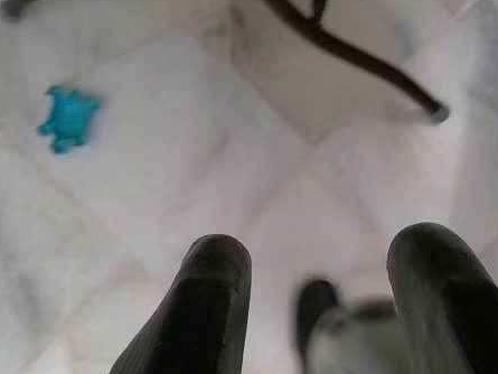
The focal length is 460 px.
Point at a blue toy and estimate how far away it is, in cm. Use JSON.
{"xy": [69, 117], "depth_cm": 63.6}
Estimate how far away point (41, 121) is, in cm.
63.9
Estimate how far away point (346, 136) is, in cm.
64.7
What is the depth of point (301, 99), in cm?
64.6
